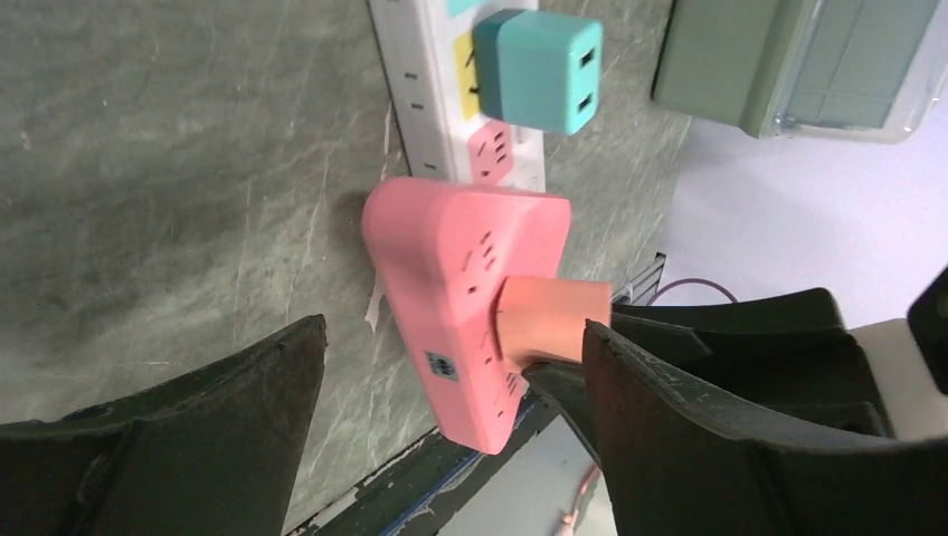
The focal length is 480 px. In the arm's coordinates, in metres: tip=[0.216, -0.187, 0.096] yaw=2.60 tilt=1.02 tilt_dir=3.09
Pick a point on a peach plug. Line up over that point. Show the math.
Peach plug: at (553, 318)
Spot straight below the gripper: (284, 257)
Offset right in the image ≈ 0.043 m
Offset up in the image ≈ -0.014 m
Image right, in the arm's axes = (cos(yaw), sin(yaw)) = (cos(2.60), sin(2.60)) = (-0.857, 0.516)
Image up, in the arm's axes = (-sin(yaw), cos(yaw)) = (-0.516, -0.857)
Move = offset right × image right + offset up × image up = 0.043 × (-0.857, 0.516) + (-0.014) × (-0.516, -0.857) = (-0.030, 0.034) m
Goal = tip + move = (0.216, -0.187) + (-0.030, 0.034) = (0.186, -0.153) m
Distance to move = √((-0.030)² + 0.034²) = 0.045 m
Already lined up (within 0.02 m)? 0.045 ≥ 0.02, so no
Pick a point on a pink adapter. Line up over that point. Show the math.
Pink adapter: at (458, 279)
Spot straight below the gripper: (284, 257)
Offset right in the image ≈ 0.016 m
Offset up in the image ≈ 0.008 m, ignoring height (the point only appears below the landing spot because of the viewpoint)
Image right, in the arm's axes = (cos(yaw), sin(yaw)) = (cos(2.60), sin(2.60)) = (-0.857, 0.516)
Image up, in the arm's axes = (-sin(yaw), cos(yaw)) = (-0.516, -0.857)
Move = offset right × image right + offset up × image up = 0.016 × (-0.857, 0.516) + 0.008 × (-0.516, -0.857) = (-0.018, 0.001) m
Goal = tip + move = (0.216, -0.187) + (-0.018, 0.001) = (0.198, -0.186) m
Distance to move = √((-0.018)² + 0.001²) = 0.018 m
Already lined up (within 0.02 m)? 0.018 < 0.02, so yes
